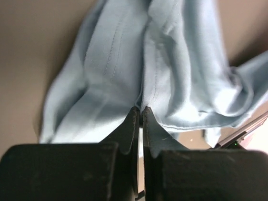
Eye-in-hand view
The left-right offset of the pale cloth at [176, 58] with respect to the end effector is 3.3 centimeters right.
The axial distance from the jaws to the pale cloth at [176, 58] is 5.7 centimeters.
